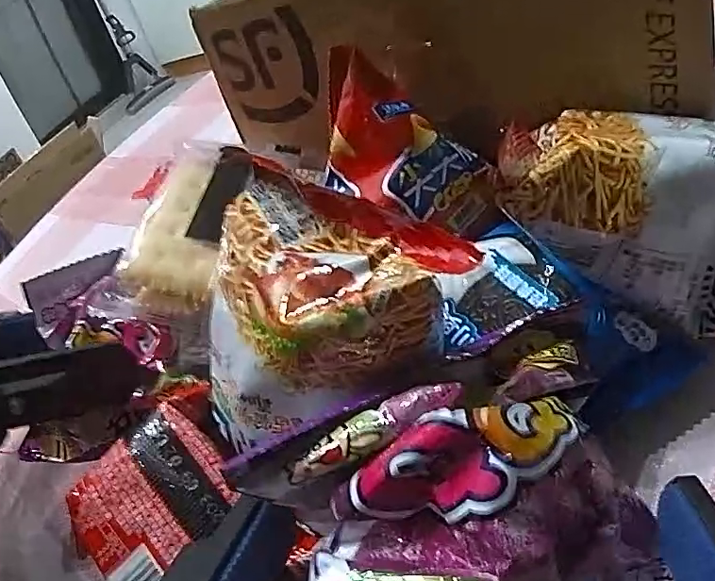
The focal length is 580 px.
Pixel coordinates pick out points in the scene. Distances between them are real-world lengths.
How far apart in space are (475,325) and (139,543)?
0.352 ft

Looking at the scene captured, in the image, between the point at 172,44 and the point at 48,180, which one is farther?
the point at 172,44

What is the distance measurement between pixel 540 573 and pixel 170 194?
0.643ft

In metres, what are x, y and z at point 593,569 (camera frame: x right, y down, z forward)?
(0.048, 0.059, 0.105)

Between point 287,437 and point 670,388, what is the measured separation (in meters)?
0.11

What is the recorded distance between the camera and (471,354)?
124mm

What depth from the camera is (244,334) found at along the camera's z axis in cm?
14.2

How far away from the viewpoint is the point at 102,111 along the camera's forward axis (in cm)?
286.9

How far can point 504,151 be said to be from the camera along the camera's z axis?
149 mm

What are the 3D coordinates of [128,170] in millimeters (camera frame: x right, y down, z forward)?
(-204, -106, 476)

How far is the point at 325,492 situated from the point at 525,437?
4.8 centimetres

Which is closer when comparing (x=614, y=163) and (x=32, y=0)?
(x=614, y=163)

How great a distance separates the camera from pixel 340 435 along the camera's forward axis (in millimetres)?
126

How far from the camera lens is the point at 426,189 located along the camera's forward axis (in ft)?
0.65

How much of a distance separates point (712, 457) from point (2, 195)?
1716 mm

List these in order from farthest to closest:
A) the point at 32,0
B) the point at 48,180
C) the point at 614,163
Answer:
the point at 32,0, the point at 48,180, the point at 614,163

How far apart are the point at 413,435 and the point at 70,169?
1.67 m

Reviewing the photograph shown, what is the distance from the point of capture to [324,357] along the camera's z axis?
0.417ft

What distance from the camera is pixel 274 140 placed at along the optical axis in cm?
29.2

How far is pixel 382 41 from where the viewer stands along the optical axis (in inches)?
8.40

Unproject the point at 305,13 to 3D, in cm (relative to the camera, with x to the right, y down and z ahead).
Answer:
(-2.6, -11.4, 22.1)

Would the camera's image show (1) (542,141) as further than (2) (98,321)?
No

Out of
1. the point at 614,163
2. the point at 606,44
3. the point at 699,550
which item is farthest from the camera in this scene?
the point at 606,44
